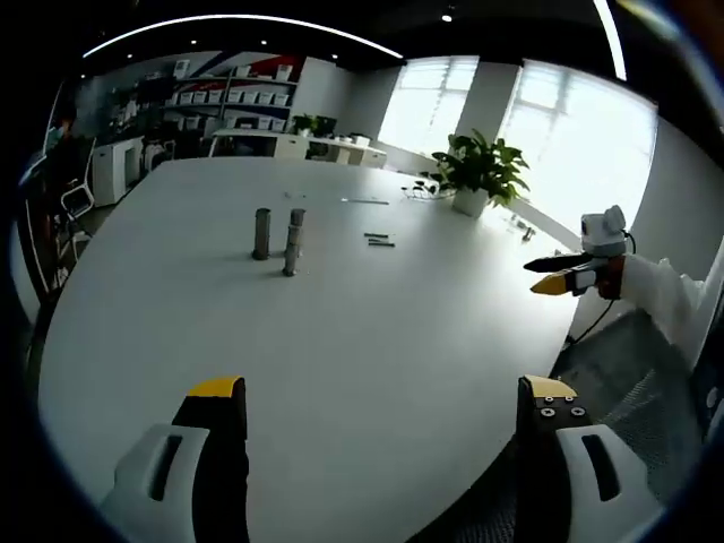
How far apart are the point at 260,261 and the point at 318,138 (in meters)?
2.951

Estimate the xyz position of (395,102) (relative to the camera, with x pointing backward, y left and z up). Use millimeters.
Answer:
(-3914, -370, 3518)

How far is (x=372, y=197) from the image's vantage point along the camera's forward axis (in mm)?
698

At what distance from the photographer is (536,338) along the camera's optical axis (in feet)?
1.162

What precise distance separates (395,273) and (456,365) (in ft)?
0.551

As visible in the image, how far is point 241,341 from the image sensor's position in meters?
0.170

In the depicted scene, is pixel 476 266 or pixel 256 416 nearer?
pixel 256 416

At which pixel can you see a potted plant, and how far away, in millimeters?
(481, 170), 861 millimeters

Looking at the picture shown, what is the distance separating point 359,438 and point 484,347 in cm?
20.9

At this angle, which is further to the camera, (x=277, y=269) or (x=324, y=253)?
(x=324, y=253)

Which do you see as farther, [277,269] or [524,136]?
[524,136]

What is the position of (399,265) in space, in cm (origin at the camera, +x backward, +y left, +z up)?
(-38.3, -3.7, 1.8)

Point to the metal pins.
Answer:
[292, 256]

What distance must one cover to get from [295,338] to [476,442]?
7.38 inches

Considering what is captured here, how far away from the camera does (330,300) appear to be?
0.840 ft

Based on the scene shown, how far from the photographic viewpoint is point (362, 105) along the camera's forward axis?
467.7 cm

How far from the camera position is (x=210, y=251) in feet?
0.782

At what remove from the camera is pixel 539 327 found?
39.3 cm

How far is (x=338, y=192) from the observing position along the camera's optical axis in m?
0.615
